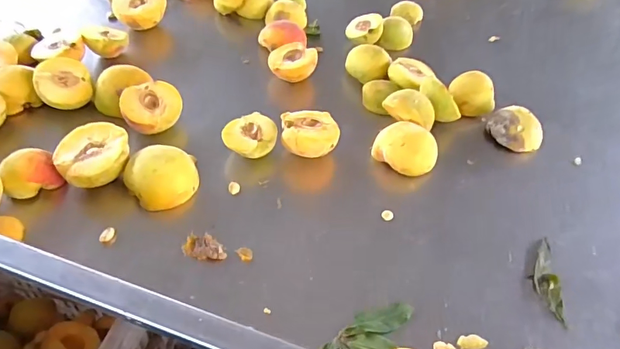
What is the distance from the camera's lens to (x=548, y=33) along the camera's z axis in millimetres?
758

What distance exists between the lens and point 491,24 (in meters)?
0.768

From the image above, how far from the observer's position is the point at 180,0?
764 mm

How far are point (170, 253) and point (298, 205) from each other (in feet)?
0.428

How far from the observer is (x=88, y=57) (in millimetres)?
609

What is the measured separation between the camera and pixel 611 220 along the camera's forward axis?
1.498 feet

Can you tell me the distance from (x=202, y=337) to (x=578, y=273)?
33.7cm

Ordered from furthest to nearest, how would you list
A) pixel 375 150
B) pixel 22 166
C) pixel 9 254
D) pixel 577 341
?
pixel 375 150, pixel 22 166, pixel 577 341, pixel 9 254

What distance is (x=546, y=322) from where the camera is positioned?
373 millimetres

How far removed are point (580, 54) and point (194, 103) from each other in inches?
24.03

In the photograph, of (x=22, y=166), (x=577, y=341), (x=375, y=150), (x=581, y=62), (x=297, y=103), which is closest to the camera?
(x=577, y=341)

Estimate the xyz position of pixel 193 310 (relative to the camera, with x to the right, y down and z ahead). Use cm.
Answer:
(-8.0, 9.4, 30.4)

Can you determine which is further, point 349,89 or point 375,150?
point 349,89

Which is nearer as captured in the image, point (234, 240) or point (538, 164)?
point (234, 240)

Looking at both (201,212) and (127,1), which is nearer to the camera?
(201,212)

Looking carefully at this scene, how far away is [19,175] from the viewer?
41.5 cm

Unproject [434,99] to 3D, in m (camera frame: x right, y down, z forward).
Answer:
(0.148, -0.089, 0.525)

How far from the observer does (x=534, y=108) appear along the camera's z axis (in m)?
0.596

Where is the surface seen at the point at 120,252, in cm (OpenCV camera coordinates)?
(-17.0, 7.0, 39.7)

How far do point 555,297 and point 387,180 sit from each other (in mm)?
191

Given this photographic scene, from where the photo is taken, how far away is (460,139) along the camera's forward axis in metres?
0.542

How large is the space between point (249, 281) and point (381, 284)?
0.377 ft

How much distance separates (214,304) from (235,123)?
20.3 centimetres
